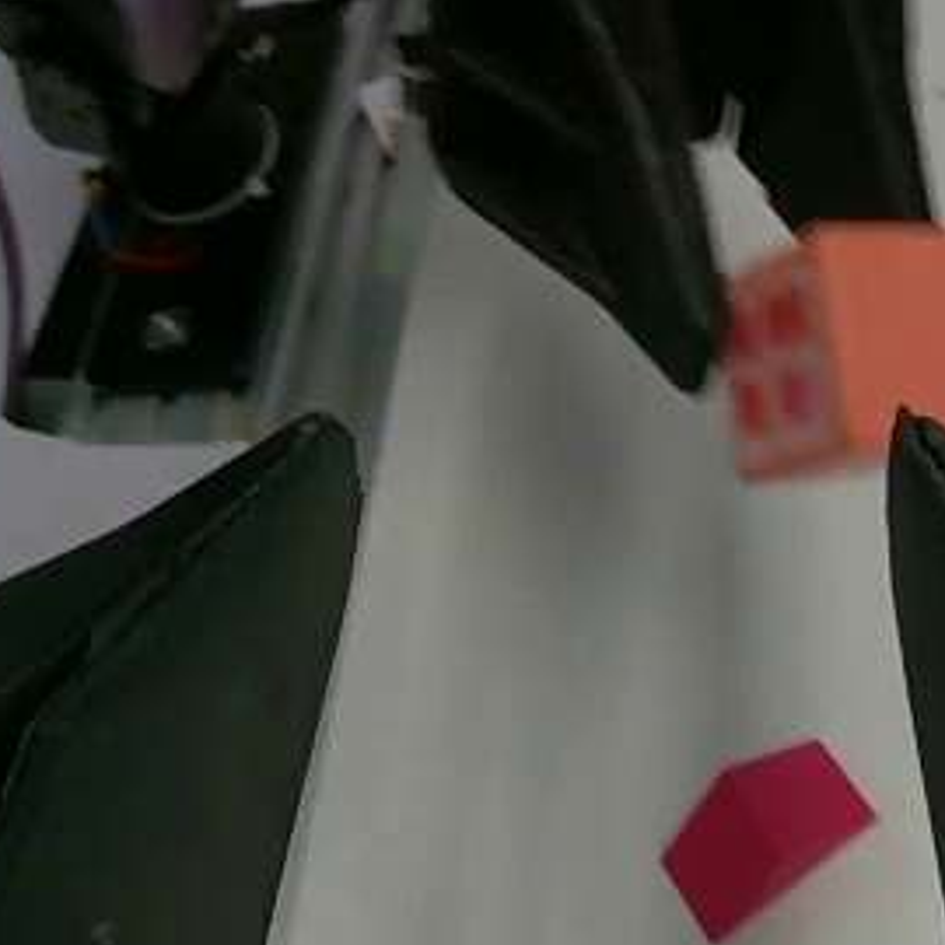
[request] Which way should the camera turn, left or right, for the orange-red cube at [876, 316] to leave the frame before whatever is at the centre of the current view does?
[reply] left
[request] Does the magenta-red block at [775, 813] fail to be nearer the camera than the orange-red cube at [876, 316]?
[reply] yes
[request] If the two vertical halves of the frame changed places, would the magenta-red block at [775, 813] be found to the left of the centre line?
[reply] yes
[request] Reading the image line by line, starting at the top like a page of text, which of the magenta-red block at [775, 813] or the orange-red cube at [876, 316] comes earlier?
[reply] the orange-red cube
